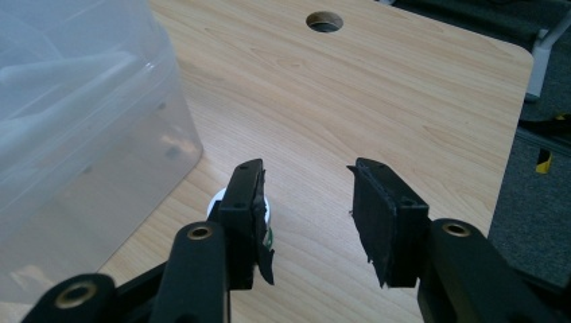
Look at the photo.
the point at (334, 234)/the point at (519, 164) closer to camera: The point at (334, 234).
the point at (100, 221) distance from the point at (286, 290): 0.137 meters.
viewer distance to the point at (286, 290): 0.211 meters.
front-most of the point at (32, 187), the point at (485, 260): The point at (485, 260).
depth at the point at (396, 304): 0.205 meters.
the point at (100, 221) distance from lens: 0.197 meters.
